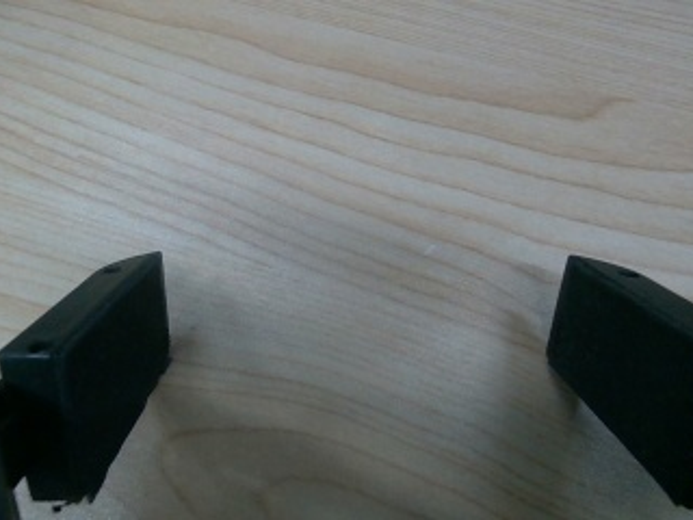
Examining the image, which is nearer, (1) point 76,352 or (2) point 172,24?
(1) point 76,352

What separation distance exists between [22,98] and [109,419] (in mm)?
111

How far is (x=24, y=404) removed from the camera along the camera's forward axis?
5.7 centimetres

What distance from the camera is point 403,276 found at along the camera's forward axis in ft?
0.36

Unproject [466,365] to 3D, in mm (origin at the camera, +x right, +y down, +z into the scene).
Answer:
(25, 22, 102)

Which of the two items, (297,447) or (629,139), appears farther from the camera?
(629,139)

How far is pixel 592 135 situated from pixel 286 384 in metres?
0.11

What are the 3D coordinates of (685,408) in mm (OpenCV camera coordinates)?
(45, 20, 66)

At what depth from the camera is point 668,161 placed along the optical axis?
0.13 metres

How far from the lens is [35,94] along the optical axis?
0.13 meters

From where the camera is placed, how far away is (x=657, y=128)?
136mm

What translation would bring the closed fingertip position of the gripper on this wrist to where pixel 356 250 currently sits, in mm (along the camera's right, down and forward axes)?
(2, -11, 0)

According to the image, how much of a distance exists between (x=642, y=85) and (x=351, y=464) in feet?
0.45

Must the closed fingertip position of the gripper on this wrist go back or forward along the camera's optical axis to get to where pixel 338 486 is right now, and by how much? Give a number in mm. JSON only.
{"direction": "back", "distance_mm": 23}

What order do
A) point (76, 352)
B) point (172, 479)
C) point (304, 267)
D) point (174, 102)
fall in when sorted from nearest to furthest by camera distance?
point (76, 352)
point (172, 479)
point (304, 267)
point (174, 102)

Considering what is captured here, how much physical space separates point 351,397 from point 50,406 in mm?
57

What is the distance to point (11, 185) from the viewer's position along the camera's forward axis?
0.12 meters

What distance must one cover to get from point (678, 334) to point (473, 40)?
0.12m

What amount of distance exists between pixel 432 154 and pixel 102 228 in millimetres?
87

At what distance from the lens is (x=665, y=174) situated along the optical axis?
129 mm

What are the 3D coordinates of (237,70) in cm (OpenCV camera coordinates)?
(-3.3, -5.7, 13.9)

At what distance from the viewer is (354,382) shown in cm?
9.9

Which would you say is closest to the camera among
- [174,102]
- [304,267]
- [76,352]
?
[76,352]

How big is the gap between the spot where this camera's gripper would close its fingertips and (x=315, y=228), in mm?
18

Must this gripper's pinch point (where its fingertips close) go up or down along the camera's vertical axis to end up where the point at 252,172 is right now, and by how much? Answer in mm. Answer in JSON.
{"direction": "up", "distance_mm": 32}

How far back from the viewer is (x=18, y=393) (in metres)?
0.06
